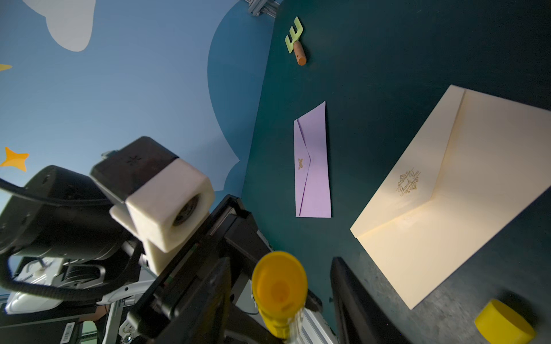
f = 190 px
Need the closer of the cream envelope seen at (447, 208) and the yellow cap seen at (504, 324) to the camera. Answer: The yellow cap.
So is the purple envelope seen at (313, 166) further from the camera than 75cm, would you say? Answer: No.
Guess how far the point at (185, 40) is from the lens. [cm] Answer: ~60.9cm.
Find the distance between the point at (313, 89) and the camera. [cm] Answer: ~44.5cm.
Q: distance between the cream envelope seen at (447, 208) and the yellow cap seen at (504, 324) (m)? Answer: ~0.092m.
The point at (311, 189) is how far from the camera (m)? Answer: ~0.402m.
